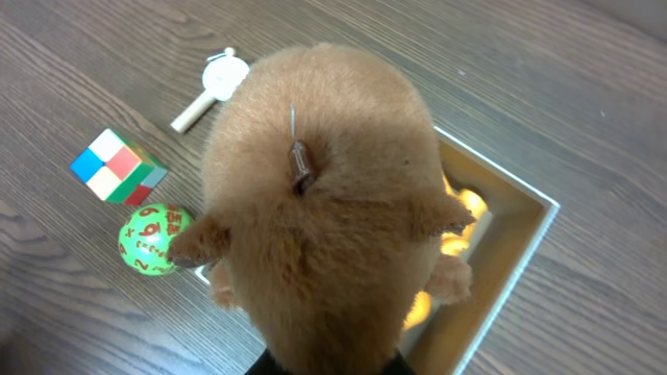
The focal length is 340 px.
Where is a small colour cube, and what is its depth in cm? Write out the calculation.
Pixel: (121, 172)
Endpoints: (95, 194), (141, 148)
Apparent size = √((141 - 95)² + (194 - 148)²) = 65 px
True size ≈ 5.8 cm
Distance = focal length × true size / apparent size = 340 × 5.8 / 65 = 30.3 cm
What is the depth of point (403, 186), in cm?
7.2
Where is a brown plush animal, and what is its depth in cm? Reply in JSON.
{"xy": [325, 253], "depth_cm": 6.5}
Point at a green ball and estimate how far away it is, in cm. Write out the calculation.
Pixel: (158, 220)
Endpoints: (140, 272), (163, 204)
Apparent size = √((163 - 140)² + (272 - 204)²) = 72 px
True size ≈ 6.3 cm
Distance = focal length × true size / apparent size = 340 × 6.3 / 72 = 29.8 cm
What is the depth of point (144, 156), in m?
0.34
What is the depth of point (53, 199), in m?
0.36
